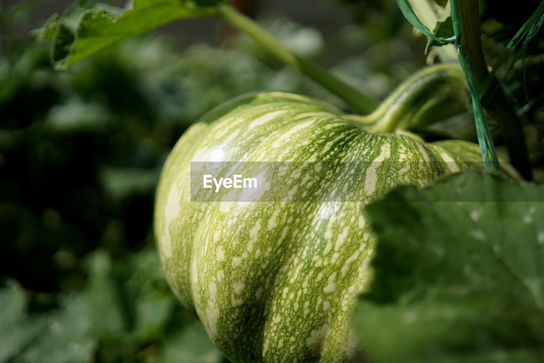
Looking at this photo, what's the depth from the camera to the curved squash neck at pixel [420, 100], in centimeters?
Roughly 44.1cm.
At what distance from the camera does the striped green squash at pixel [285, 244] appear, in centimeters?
Roughly 39.0cm.
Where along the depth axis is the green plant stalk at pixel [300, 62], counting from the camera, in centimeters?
Roughly 50.5cm.
